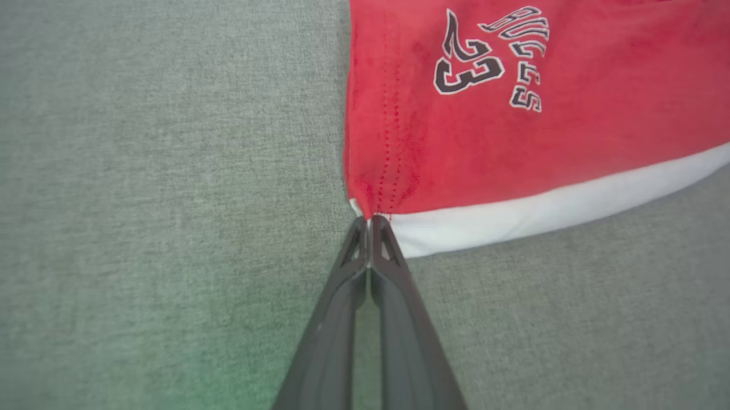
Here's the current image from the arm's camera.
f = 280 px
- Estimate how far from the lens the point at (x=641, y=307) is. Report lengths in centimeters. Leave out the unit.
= 11.1
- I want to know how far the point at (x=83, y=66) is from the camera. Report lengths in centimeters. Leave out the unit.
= 11.4
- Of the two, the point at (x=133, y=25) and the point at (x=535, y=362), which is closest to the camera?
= point at (x=535, y=362)
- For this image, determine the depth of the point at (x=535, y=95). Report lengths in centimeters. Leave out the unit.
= 12.8
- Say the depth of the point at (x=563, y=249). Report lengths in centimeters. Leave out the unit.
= 11.3
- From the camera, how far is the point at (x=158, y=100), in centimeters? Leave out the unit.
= 11.1
